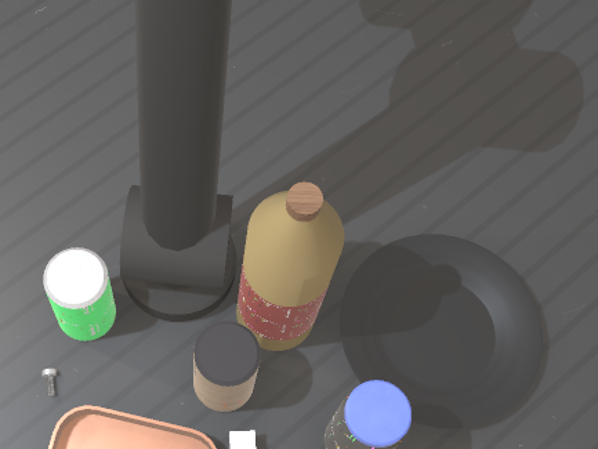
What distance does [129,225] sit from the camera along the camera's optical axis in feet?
3.25

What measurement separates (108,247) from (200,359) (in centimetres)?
23.1

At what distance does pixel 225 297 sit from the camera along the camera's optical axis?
3.659 feet

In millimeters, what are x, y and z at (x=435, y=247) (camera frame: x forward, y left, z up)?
(1155, -154, -27)

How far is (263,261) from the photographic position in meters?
0.89

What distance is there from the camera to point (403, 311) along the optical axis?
1.13 m

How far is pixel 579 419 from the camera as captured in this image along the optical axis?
1.11 m

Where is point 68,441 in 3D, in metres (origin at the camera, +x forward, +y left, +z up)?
(1.037, 0.244, -0.231)

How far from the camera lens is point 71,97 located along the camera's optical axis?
3.942 ft

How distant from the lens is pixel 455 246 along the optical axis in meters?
1.16

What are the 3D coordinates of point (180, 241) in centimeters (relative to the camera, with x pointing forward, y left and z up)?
(98.1, 11.8, -1.7)

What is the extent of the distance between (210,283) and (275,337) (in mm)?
95

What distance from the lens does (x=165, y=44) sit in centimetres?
75.8

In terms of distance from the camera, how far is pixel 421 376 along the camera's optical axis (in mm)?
1105
